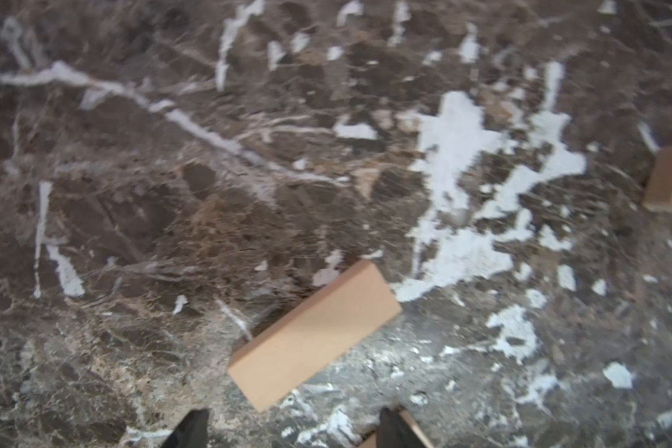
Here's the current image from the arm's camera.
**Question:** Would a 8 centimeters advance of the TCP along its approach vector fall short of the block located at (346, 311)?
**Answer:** nope

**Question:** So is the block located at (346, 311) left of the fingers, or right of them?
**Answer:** right

